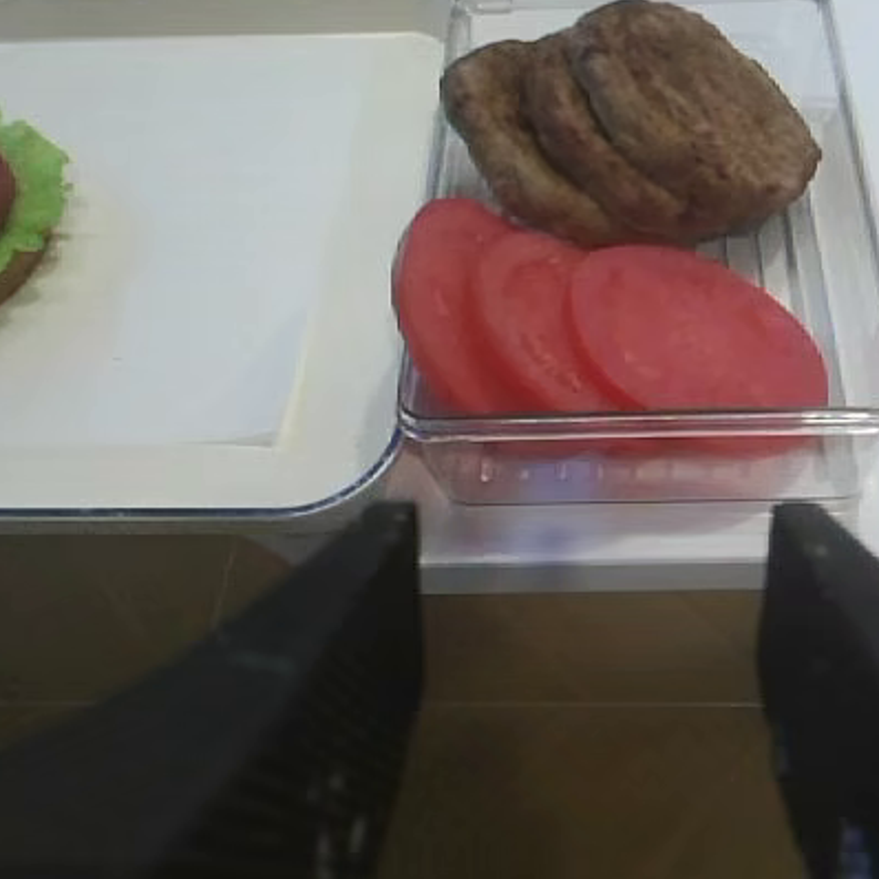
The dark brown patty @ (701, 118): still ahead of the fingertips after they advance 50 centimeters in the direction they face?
No.

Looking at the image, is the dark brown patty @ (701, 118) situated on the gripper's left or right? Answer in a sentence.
I'd say right.

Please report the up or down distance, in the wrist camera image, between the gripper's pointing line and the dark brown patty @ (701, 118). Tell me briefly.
Just 1.3 centimeters up.

